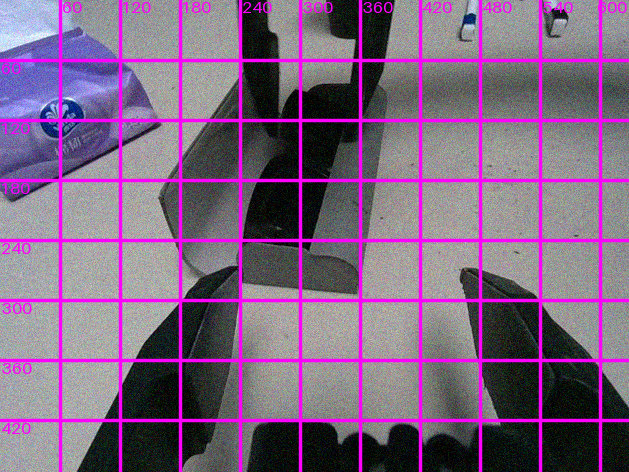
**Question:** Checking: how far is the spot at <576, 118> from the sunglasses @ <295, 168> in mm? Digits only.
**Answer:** 182

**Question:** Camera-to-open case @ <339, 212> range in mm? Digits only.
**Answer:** 173

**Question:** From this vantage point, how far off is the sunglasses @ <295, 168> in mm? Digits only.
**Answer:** 201

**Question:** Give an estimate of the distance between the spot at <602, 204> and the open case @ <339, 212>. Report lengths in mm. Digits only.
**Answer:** 132

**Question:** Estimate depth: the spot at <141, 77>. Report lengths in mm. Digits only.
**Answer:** 381

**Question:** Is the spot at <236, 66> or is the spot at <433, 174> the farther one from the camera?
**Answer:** spot at <236, 66>

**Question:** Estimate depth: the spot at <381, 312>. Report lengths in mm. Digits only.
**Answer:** 165

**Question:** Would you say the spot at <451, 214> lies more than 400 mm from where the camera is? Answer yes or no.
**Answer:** No.

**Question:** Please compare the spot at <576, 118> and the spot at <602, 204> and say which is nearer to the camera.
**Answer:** spot at <602, 204>

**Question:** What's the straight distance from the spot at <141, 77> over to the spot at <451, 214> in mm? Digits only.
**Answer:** 339

